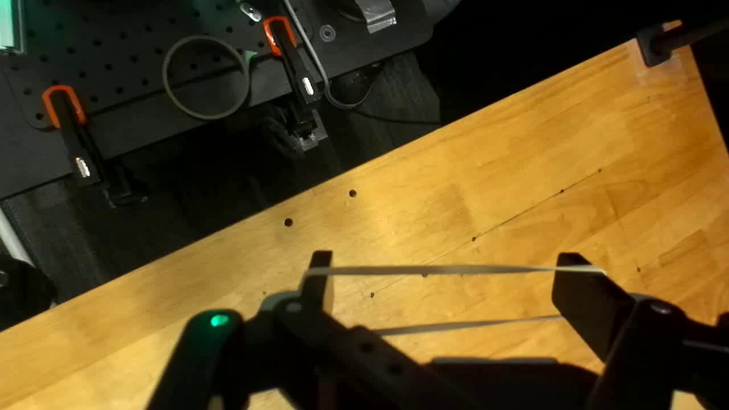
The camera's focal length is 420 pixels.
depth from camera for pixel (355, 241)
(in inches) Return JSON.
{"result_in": 19.1}

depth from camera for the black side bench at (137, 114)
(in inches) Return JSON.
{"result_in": 16.9}

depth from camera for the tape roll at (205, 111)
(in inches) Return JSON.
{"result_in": 17.6}

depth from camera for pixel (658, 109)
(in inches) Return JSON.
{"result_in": 23.4}

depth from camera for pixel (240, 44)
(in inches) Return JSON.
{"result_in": 17.8}

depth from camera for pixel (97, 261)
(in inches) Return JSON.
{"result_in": 42.4}

